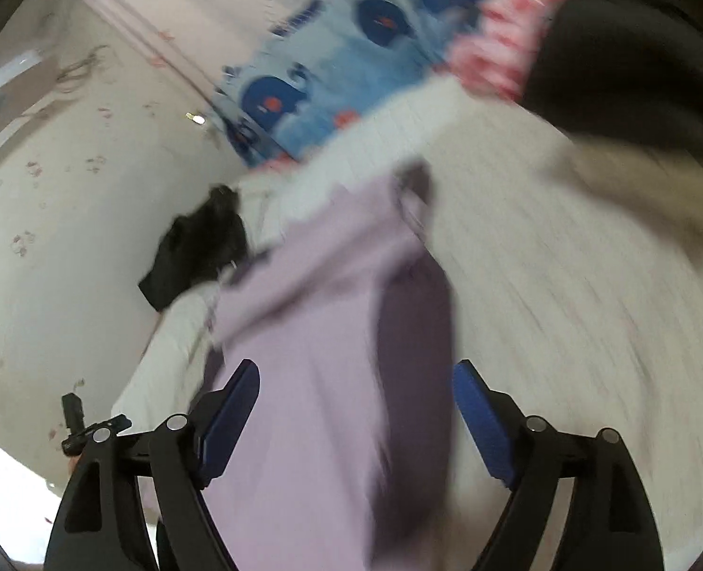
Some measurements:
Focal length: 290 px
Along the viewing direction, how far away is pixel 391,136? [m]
0.694 meters
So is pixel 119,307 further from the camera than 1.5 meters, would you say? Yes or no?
no
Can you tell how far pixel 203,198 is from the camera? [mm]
1312 millimeters
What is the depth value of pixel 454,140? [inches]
20.9 inches
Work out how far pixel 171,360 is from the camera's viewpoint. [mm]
697 millimeters
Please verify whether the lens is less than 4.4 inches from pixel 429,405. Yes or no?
no
